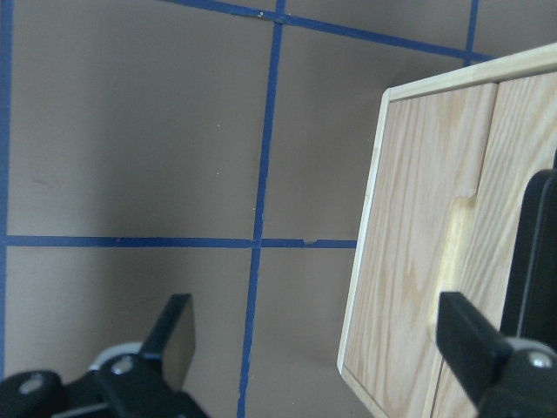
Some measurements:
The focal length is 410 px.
Question: Checking: how far is pixel (204, 81) from my camera right now? Answer in mm.
Answer: 399 millimeters

Question: Check which of pixel (470, 64) and pixel (164, 277) is farther from the camera.
Answer: pixel (470, 64)

Question: Checking: how far is pixel (198, 90) from my camera right now? Answer in mm.
Answer: 399 millimeters

